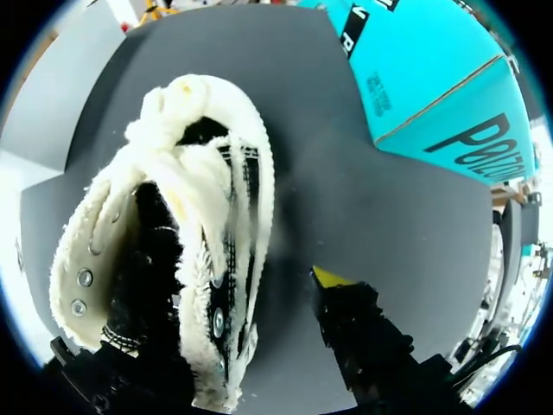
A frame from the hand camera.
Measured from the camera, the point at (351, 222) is 14.3 centimeters away.
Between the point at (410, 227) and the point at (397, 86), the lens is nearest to the point at (397, 86).
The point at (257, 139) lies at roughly 9.1 centimeters from the camera.
